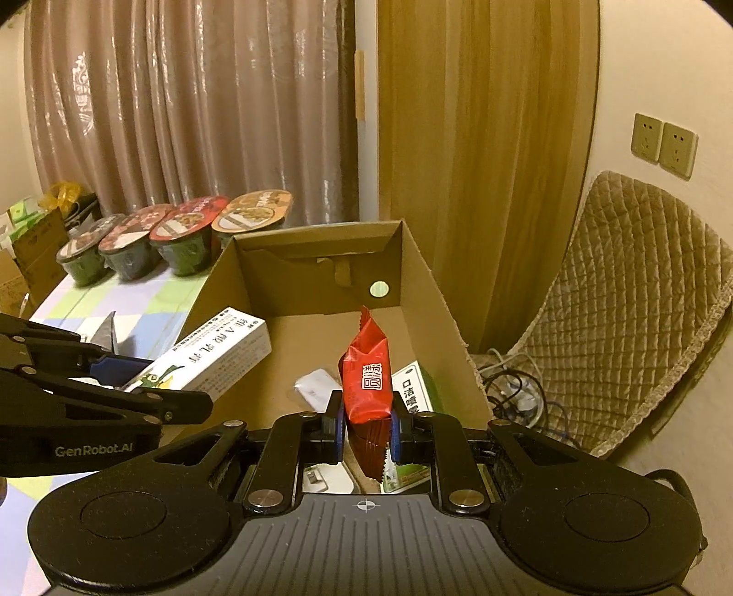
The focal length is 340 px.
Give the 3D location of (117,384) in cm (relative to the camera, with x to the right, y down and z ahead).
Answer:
(-14.9, 4.1, 16.4)

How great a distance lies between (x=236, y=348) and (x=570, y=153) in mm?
804

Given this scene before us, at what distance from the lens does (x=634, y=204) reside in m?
0.464

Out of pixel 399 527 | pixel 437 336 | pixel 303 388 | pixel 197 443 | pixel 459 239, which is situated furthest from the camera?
pixel 459 239

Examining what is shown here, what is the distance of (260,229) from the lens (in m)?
0.508

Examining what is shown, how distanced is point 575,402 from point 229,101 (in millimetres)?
1655

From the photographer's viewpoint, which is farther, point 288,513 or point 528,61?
point 528,61

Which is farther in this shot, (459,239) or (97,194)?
(97,194)

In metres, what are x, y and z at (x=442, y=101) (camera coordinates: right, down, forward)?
(0.152, -0.420, 0.561)

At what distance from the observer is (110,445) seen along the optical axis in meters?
0.087

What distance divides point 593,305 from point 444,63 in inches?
22.41

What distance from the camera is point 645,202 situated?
43.5cm

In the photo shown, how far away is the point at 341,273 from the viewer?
0.431 meters

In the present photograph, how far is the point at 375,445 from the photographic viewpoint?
4.66 inches

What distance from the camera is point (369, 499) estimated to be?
58 mm

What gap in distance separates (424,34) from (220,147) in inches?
45.65

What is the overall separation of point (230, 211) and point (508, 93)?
1.968 ft

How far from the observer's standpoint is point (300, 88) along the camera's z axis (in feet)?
3.910

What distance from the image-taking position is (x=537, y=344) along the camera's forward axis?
2.614 ft

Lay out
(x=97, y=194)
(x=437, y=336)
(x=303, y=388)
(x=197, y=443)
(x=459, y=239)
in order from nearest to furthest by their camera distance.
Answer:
(x=197, y=443), (x=437, y=336), (x=303, y=388), (x=459, y=239), (x=97, y=194)

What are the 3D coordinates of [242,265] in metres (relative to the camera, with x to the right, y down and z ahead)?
(-0.155, -0.064, 0.412)

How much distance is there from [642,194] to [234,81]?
60.13 inches

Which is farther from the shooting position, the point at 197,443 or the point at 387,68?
the point at 387,68
